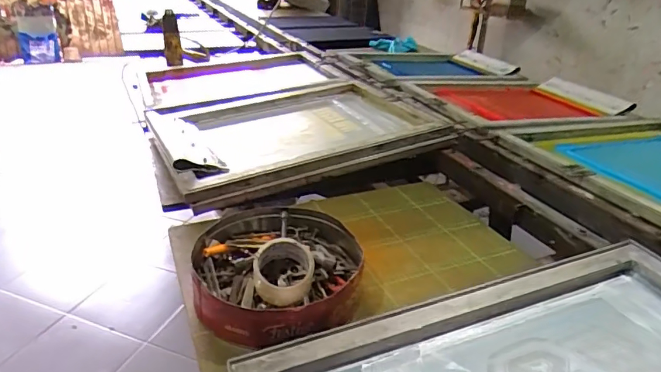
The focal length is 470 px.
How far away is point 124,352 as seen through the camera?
177.4 cm

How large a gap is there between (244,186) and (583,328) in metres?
0.65

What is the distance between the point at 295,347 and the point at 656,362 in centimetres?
45.2

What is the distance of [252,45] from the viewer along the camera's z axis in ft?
8.04

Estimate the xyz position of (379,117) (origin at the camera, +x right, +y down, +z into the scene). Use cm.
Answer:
(13.5, -19.0, 130.0)

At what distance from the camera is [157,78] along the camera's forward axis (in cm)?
173.9

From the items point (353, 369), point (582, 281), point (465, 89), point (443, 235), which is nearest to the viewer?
point (353, 369)

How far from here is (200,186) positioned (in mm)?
950

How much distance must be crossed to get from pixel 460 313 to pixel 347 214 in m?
0.35

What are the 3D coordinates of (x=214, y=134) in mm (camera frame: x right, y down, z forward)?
(-295, -132, 1199)

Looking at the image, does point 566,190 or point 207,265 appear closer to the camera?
point 207,265

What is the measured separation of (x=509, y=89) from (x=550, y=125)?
37.0 cm

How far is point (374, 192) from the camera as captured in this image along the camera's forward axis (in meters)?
1.03

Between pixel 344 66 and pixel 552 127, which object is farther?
pixel 344 66

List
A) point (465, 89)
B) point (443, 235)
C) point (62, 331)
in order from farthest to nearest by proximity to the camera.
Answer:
1. point (62, 331)
2. point (465, 89)
3. point (443, 235)

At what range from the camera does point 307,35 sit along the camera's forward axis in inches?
109.80

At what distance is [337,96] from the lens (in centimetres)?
142.1

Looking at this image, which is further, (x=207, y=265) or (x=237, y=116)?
(x=237, y=116)

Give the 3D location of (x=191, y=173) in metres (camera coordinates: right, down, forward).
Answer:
(-0.286, -0.026, 0.967)

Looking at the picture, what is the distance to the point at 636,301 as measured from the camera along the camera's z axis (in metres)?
0.69

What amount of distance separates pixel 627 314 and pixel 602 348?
85 mm

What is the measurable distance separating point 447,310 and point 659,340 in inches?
10.70

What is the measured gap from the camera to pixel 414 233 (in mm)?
901
